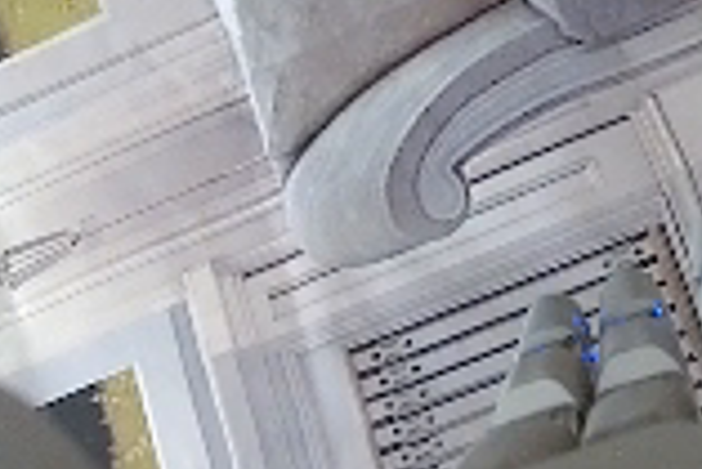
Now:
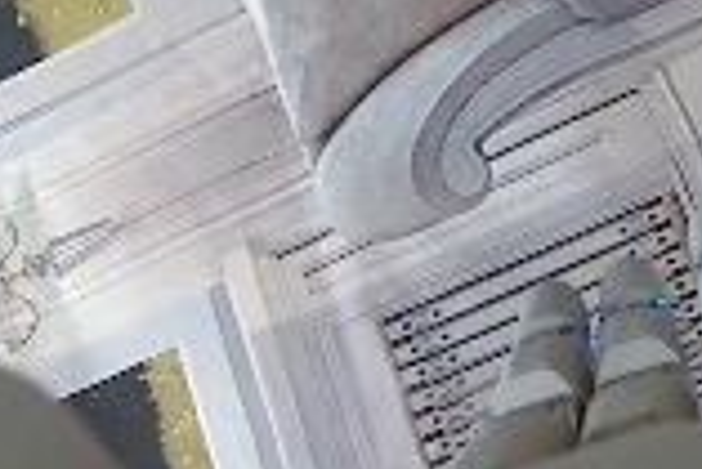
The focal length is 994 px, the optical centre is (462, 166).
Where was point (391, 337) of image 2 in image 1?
[358, 367]
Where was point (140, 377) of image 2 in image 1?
[93, 399]
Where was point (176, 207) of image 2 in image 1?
[137, 221]
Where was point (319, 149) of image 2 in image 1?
[290, 166]
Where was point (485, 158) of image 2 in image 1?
[464, 182]
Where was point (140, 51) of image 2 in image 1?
[106, 54]
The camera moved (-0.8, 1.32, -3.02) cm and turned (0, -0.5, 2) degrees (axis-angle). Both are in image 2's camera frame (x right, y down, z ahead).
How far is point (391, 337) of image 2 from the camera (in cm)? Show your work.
In image 1: (358, 367)
Lens distortion: small, but non-square pixels can throw off triangulation
Depth ≈ 60.2 cm
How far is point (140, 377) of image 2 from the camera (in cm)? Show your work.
In image 1: (93, 399)
Lens distortion: small, but non-square pixels can throw off triangulation
Depth ≈ 63.0 cm
